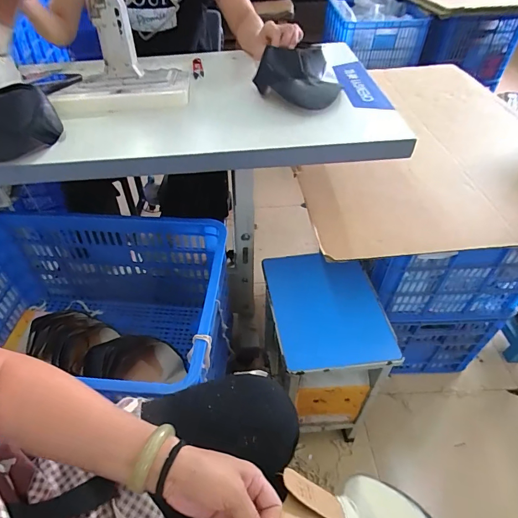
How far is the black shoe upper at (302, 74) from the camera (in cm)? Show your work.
Endpoints: (253, 83), (339, 84)
True span ≈ 17.6 cm
Apparent span = sqrt((339 - 253)^2 + (84 - 83)^2) = 86 px
Focal length ≈ 370 px
Depth = focal length * true span / apparent span = 370 * 17.6 / 86 = 75.7 cm
